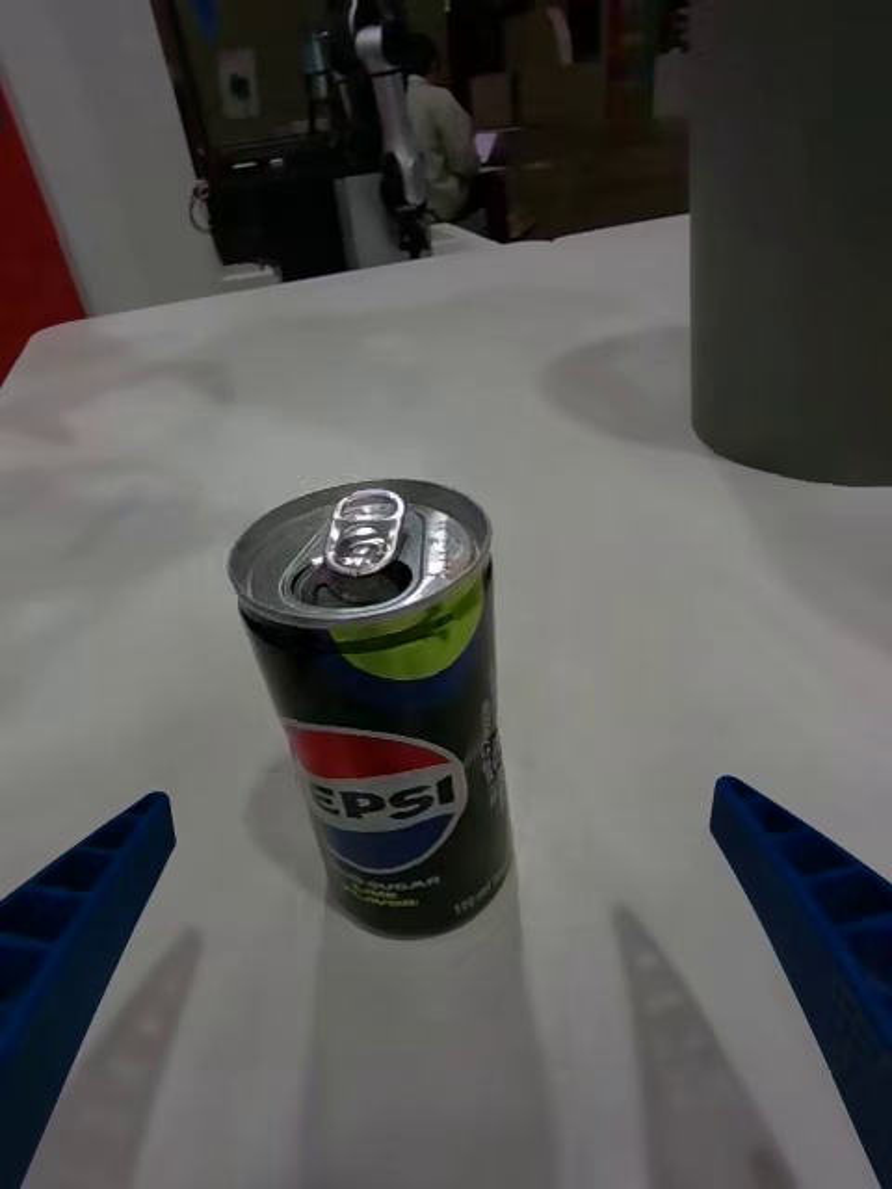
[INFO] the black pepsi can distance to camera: 5.0 inches
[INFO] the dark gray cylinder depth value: 11.0 inches
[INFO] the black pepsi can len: 4.3 inches
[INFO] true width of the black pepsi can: 1.7 inches
